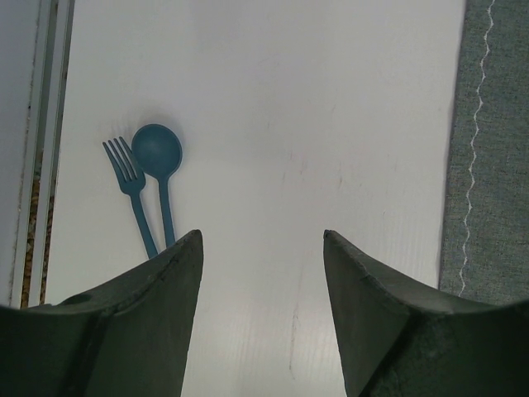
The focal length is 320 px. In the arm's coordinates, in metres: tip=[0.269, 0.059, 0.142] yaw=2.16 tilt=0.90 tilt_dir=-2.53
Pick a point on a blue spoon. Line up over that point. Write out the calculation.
Blue spoon: pixel (157, 148)
Where the gripper would land: (268, 223)
Gap right in the picture ≈ -0.090 m
Gap up in the picture ≈ 0.063 m
Picture right, in the arm's axes = (cos(yaw), sin(yaw)) = (cos(2.16), sin(2.16)) = (-0.556, 0.831)
Picture up, in the arm's axes = (-sin(yaw), cos(yaw)) = (-0.831, -0.556)
Move = gap right * picture right + gap up * picture up = -0.090 * (-0.556, 0.831) + 0.063 * (-0.831, -0.556) = (-0.002, -0.110) m
Goal = tip + move = (0.269, 0.059) + (-0.002, -0.110) = (0.267, -0.051) m
Distance to move = sqrt((-0.002)^2 + (-0.110)^2) = 0.110 m
Lined up before moving (within 0.02 m)? 0.110 >= 0.02, so no
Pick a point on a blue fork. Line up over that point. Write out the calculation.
Blue fork: pixel (131, 177)
Where the gripper would land: (268, 223)
Gap right in the picture ≈ -0.117 m
Gap up in the picture ≈ 0.041 m
Picture right, in the arm's axes = (cos(yaw), sin(yaw)) = (cos(2.16), sin(2.16)) = (-0.556, 0.831)
Picture up, in the arm's axes = (-sin(yaw), cos(yaw)) = (-0.831, -0.556)
Move = gap right * picture right + gap up * picture up = -0.117 * (-0.556, 0.831) + 0.041 * (-0.831, -0.556) = (0.031, -0.120) m
Goal = tip + move = (0.269, 0.059) + (0.031, -0.120) = (0.300, -0.061) m
Distance to move = sqrt(0.031^2 + (-0.120)^2) = 0.124 m
Lined up before moving (within 0.02 m)? 0.124 >= 0.02, so no
